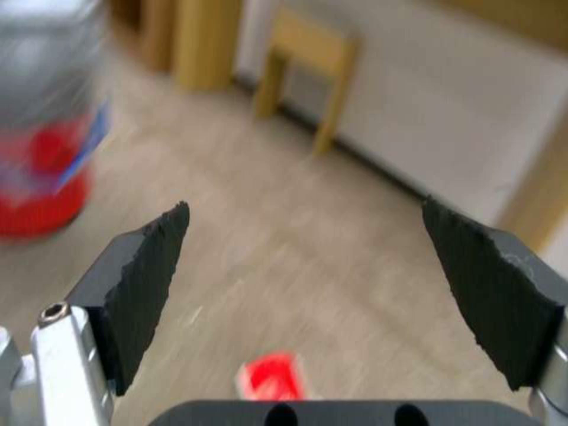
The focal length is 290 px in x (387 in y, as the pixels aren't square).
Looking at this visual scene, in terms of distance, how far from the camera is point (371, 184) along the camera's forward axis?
1.32m

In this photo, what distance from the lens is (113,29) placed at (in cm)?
153.2

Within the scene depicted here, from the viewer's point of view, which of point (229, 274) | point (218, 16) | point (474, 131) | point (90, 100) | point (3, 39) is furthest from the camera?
point (218, 16)

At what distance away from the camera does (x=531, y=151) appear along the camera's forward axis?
108.3cm

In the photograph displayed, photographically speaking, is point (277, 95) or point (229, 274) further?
point (277, 95)

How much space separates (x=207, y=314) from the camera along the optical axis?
1.862 feet

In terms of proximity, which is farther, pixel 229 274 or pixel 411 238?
pixel 411 238

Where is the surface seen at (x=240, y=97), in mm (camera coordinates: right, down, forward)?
(-252, -485, 1604)

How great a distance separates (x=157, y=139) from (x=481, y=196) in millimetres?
1277

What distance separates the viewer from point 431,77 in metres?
1.19

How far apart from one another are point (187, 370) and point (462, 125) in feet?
3.99

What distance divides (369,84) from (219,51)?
75.1 centimetres

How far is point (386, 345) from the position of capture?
0.66 metres

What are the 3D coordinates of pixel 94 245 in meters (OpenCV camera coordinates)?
(-0.399, 0.051, 0.596)

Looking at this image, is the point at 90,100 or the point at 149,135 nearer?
the point at 90,100

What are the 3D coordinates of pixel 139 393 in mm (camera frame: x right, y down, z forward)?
(-223, 206, 434)

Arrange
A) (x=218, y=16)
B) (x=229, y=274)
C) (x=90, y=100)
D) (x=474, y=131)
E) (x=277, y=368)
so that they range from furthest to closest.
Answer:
(x=218, y=16) > (x=474, y=131) > (x=229, y=274) > (x=277, y=368) > (x=90, y=100)

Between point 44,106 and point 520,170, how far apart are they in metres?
1.43

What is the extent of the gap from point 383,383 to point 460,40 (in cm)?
105.4

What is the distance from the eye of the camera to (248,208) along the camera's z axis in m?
0.87

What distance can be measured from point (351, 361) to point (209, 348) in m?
0.29

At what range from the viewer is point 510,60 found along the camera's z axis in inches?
41.69

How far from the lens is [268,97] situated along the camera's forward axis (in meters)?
1.43
